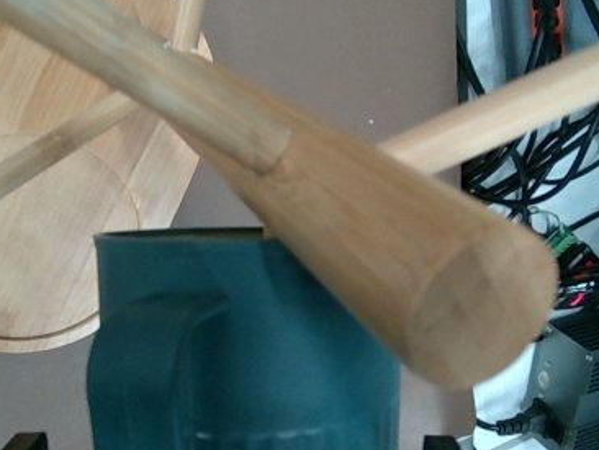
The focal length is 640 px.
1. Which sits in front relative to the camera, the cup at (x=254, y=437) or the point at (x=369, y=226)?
the point at (x=369, y=226)
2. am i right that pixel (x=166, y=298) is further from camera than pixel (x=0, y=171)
no
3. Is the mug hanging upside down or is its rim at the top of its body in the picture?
Its rim is at the top of its body in the picture.
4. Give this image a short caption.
Wooden peg rack and teal mug
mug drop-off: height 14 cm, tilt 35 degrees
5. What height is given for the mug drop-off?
The height given is 14 cm.
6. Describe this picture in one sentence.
A close-up from above shows a wooden rack with thick pegs and a round base, next to a dark teal mug on a brownish surface, with black cables and electronics off to the right.
